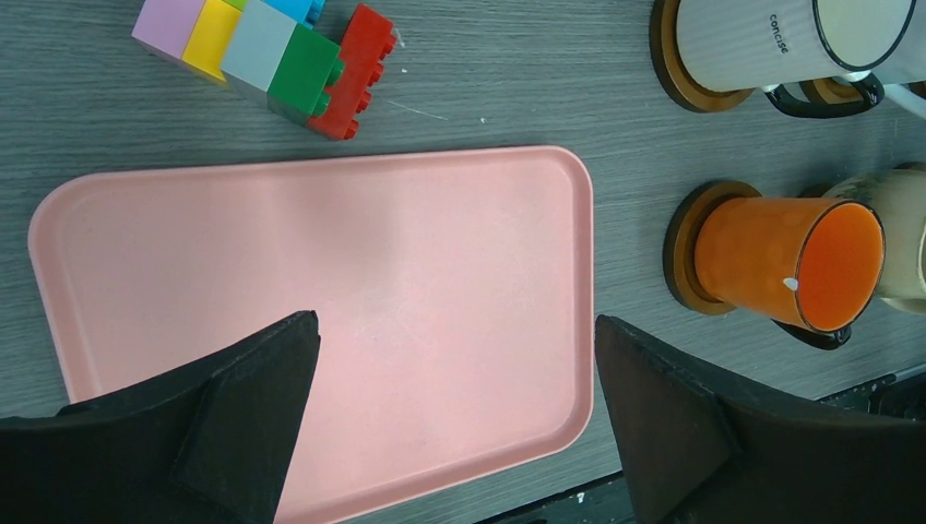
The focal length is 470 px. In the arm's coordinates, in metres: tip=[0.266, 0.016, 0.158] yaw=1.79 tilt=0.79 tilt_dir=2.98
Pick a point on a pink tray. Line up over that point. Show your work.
Pink tray: at (429, 246)
Where the gripper would land: (372, 260)
Offset right in the picture ≈ 0.036 m
Offset up in the picture ≈ 0.007 m
Picture right, in the arm's axes = (cos(yaw), sin(yaw)) = (cos(1.79), sin(1.79)) = (-0.217, 0.976)
Picture up, in the arm's axes = (-sin(yaw), cos(yaw)) = (-0.976, -0.217)
Move = offset right × picture right + offset up × picture up = 0.036 × (-0.217, 0.976) + 0.007 × (-0.976, -0.217) = (-0.015, 0.034) m
Target = tip + move = (0.266, 0.016) + (-0.015, 0.034) = (0.251, 0.050) m
Distance to move = √((-0.015)² + 0.034²) = 0.037 m
Lined up before the move (within 0.02 m)? 0.037 ≥ 0.02, so no
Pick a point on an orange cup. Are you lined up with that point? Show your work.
Orange cup: at (788, 251)
Where the gripper would land: (372, 260)
Offset right in the picture ≈ 0.244 m
Offset up in the picture ≈ 0.005 m
Picture right, in the arm's axes = (cos(yaw), sin(yaw)) = (cos(1.79), sin(1.79)) = (-0.217, 0.976)
Picture up, in the arm's axes = (-sin(yaw), cos(yaw)) = (-0.976, -0.217)
Move = offset right × picture right + offset up × picture up = 0.244 × (-0.217, 0.976) + 0.005 × (-0.976, -0.217) = (-0.058, 0.237) m
Target = tip + move = (0.266, 0.016) + (-0.058, 0.237) = (0.208, 0.253) m
Distance to move = √((-0.058)² + 0.237²) = 0.244 m
Lined up (within 0.02 m)? 0.244 ≥ 0.02, so no
